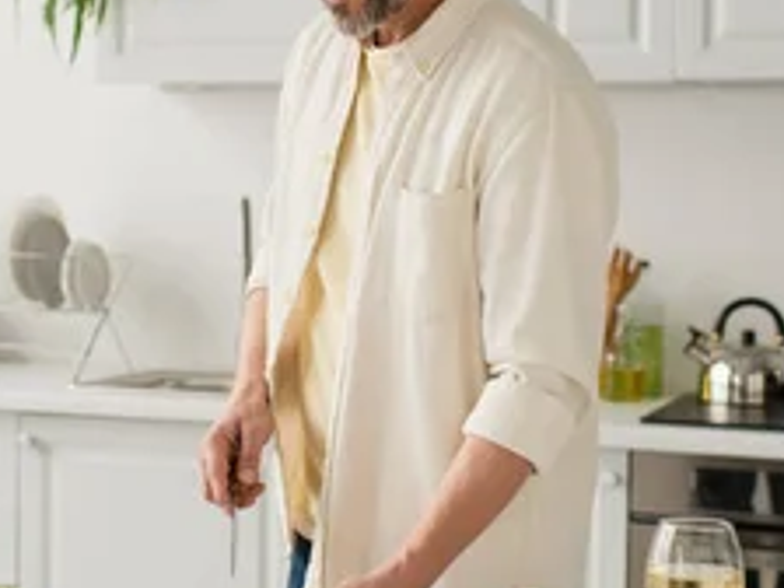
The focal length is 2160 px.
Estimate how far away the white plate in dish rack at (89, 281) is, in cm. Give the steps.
Edges: (87, 240), (87, 313)
True span ≈ 15.4 cm
Span in the image = 313 - 240 = 73 px
Distance from the camera = focal length × true span / span in the image = 2160 × 15.4 / 73 = 455.7 cm
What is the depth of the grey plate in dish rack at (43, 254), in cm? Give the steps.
Edges: (43, 198), (33, 303)
True span ≈ 22.8 cm
Span in the image = √((43 - 33)² + (303 - 198)²) = 105 px
Distance from the camera = focal length × true span / span in the image = 2160 × 22.8 / 105 = 469.0 cm
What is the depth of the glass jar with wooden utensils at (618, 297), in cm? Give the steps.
Edges: (635, 254), (600, 386)
True span ≈ 26.0 cm
Span in the image = √((635 - 600)² + (386 - 254)²) = 137 px
Distance from the camera = focal length × true span / span in the image = 2160 × 26.0 / 137 = 409.9 cm
